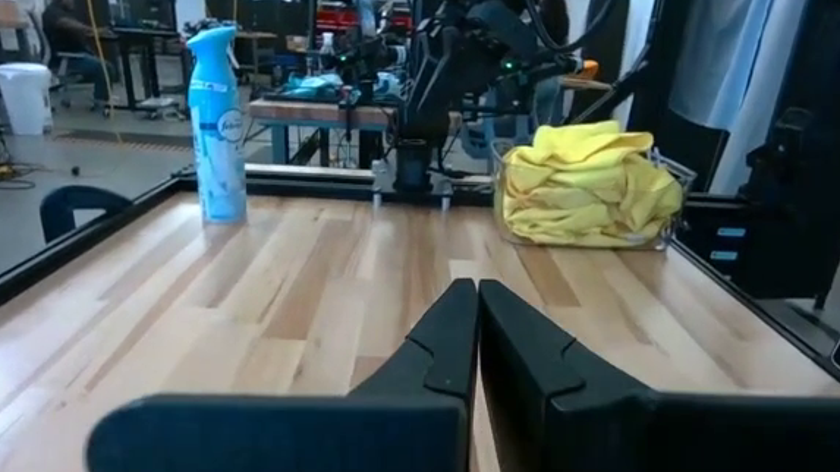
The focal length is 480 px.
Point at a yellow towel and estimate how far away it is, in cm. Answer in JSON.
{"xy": [588, 195], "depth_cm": 60.5}
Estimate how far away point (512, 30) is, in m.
0.369
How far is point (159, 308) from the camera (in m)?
0.433
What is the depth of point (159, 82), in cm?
454.7
